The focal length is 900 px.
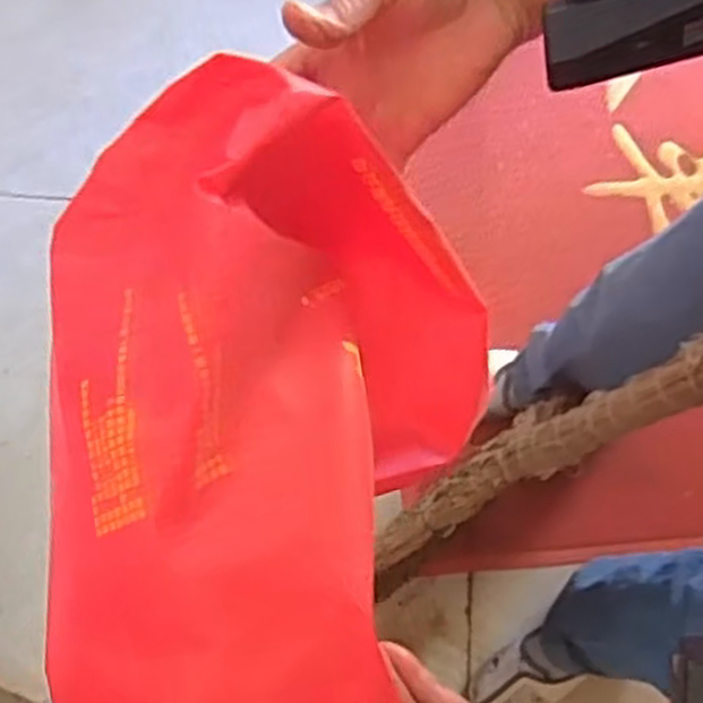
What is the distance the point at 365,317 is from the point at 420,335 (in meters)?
0.03

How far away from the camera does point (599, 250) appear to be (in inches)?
52.75

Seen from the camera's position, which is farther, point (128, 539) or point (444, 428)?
point (444, 428)

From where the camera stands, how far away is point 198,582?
0.34m

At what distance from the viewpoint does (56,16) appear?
4.327 ft

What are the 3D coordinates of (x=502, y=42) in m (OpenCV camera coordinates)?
(0.067, -0.140, 0.456)

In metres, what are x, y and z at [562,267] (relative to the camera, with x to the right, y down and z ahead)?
(0.285, -0.107, 1.333)

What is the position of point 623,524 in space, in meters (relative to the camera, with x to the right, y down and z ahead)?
(0.338, 0.226, 1.172)

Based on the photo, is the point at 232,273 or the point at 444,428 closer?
the point at 232,273

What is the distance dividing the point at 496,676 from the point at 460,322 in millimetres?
708

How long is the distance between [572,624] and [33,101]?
989 mm

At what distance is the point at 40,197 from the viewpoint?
4.069 feet

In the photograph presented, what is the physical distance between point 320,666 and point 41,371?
89.9 centimetres

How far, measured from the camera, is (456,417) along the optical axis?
0.49 meters

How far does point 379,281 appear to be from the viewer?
474 mm

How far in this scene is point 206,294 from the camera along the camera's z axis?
0.36m

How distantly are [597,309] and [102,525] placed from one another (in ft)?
1.73

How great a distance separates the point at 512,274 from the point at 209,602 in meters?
1.04

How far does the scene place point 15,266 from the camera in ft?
3.93

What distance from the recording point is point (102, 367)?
384 millimetres
